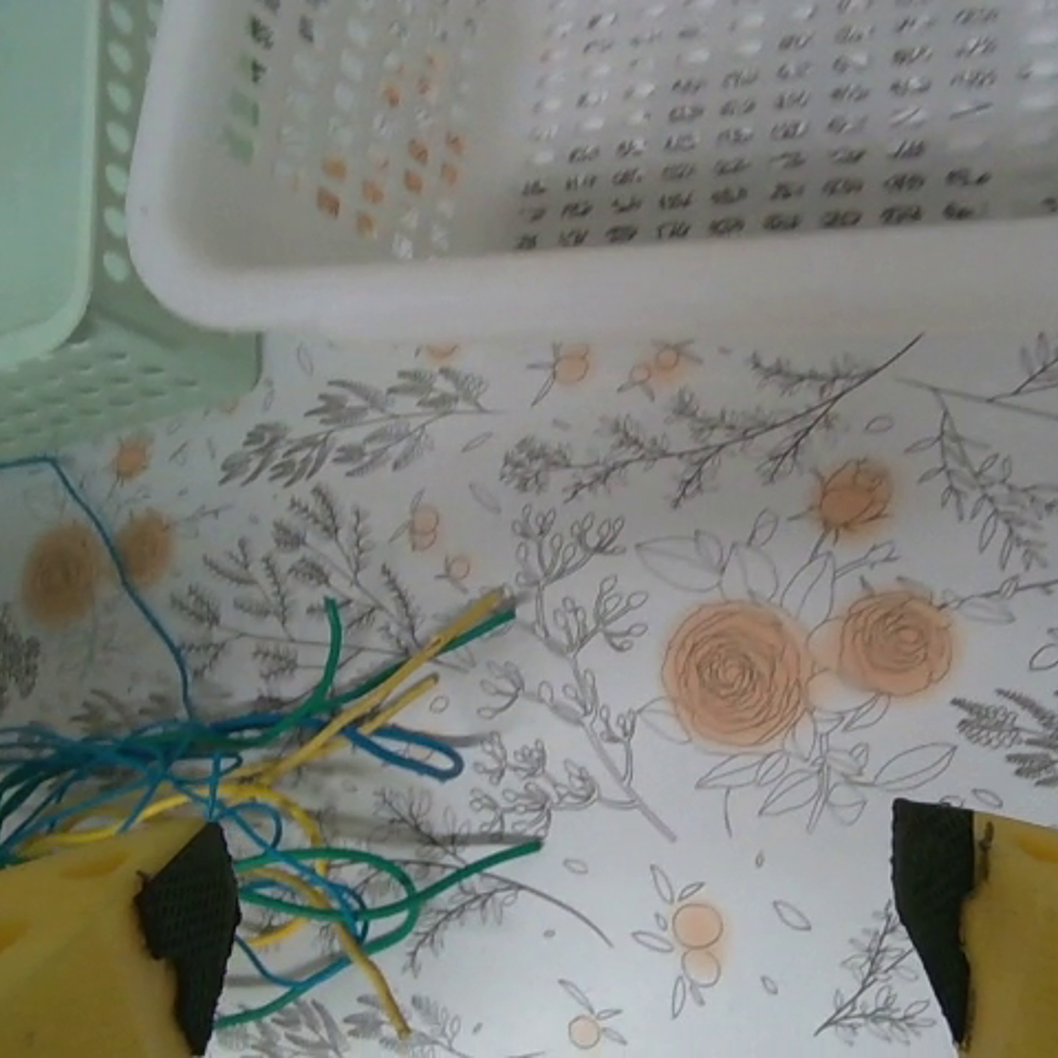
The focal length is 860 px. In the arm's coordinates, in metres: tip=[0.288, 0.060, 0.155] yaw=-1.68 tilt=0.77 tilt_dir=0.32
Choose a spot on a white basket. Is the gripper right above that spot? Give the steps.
White basket: at (389, 170)
Going straight down, the gripper lands at: (771, 790)
Offset right in the image ≈ -0.088 m
Offset up in the image ≈ 0.173 m
Image right, in the arm's axes = (cos(yaw), sin(yaw)) = (cos(-1.68), sin(-1.68)) = (-0.109, -0.994)
Image up, in the arm's axes = (-sin(yaw), cos(yaw)) = (0.994, -0.109)
Move = offset right × image right + offset up × image up = -0.088 × (-0.109, -0.994) + 0.173 × (0.994, -0.109) = (0.182, 0.069) m
New position = tip + move = (0.288, 0.060) + (0.182, 0.069) = (0.470, 0.129) m
Length of the move = √(0.182² + 0.069²) = 0.195 m
Lined up (within 0.02 m)? 0.195 ≥ 0.02, so no
